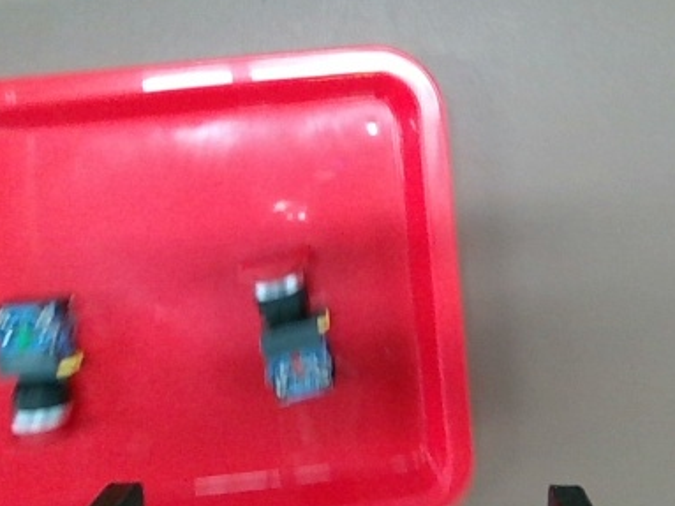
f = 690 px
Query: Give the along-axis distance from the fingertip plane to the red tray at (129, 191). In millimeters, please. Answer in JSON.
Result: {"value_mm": 218}
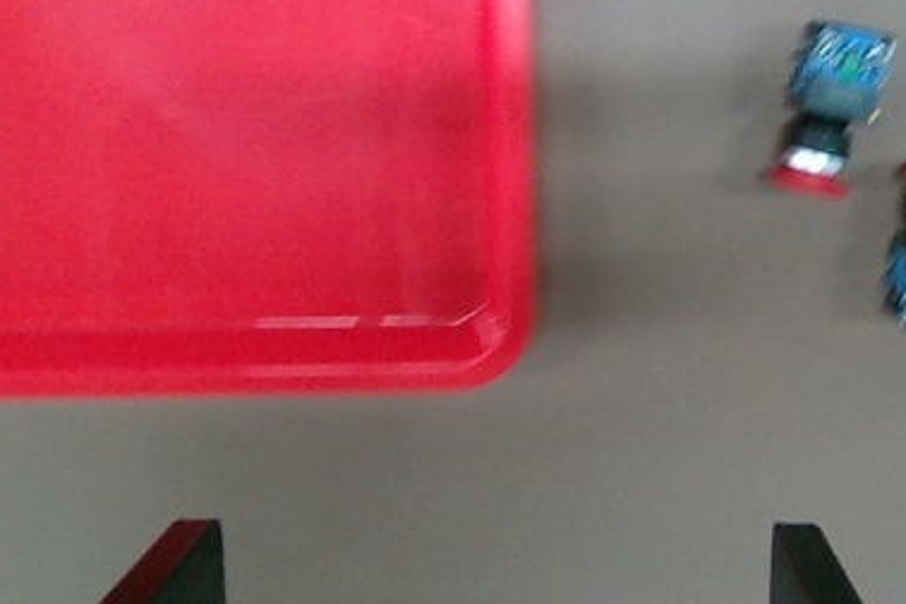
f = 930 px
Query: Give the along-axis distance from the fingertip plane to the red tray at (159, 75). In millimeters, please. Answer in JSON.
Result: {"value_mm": 271}
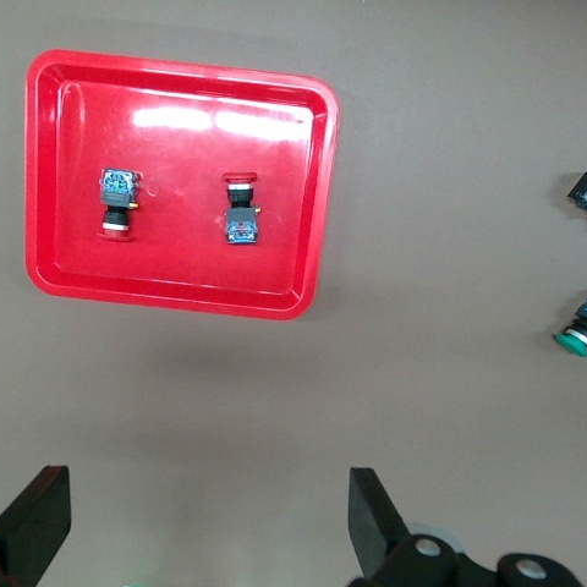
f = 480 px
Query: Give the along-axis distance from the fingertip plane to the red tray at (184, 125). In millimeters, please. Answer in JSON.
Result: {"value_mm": 386}
